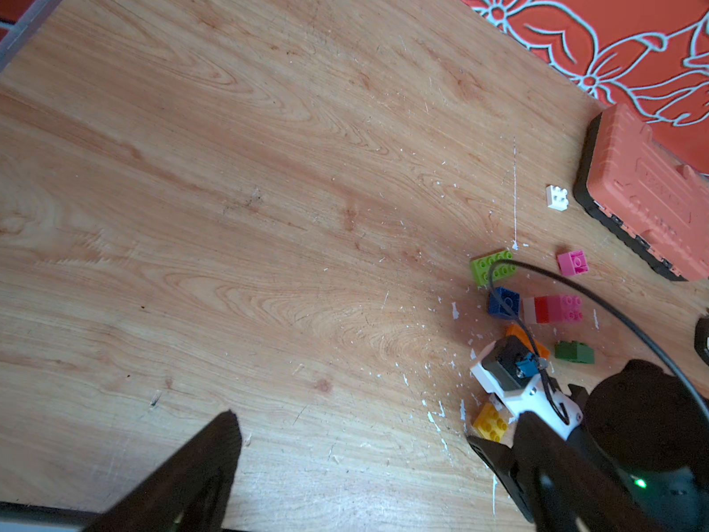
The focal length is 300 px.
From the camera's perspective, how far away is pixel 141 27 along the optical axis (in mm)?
316

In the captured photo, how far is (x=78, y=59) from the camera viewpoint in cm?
29.4

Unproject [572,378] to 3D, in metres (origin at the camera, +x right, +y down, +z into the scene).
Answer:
(0.299, 0.144, 0.391)

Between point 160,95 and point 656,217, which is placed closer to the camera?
point 160,95

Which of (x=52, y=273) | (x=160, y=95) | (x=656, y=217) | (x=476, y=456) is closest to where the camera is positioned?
(x=52, y=273)

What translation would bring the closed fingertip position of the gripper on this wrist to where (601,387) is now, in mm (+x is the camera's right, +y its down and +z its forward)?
(173, 35, 110)

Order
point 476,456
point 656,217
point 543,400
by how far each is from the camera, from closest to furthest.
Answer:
point 543,400 → point 476,456 → point 656,217

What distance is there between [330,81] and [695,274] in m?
0.639

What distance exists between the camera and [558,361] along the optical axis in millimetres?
388

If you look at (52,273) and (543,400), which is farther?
(52,273)

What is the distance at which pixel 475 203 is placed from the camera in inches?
15.70

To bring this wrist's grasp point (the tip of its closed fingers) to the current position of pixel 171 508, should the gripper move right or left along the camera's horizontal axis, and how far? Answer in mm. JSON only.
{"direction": "left", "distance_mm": 49}

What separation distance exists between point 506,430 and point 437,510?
110 millimetres

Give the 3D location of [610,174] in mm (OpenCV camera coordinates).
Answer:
(384, -129, 416)

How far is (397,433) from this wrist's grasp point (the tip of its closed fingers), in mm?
244

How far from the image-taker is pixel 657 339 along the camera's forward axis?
0.453m

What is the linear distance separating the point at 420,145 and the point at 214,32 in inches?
10.52

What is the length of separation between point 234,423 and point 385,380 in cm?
23.7

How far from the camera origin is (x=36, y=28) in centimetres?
29.0

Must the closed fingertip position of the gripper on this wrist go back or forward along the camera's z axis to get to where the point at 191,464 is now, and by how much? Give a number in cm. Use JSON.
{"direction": "back", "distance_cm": 1.7}

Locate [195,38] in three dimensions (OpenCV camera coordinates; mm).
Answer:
(-172, -231, 330)

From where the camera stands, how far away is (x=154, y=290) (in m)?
0.275

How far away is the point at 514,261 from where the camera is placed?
385 millimetres

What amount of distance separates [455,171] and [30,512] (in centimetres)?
49.1

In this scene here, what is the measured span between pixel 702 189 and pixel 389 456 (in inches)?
27.07

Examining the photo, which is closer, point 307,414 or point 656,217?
point 307,414

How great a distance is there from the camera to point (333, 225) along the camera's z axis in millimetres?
334
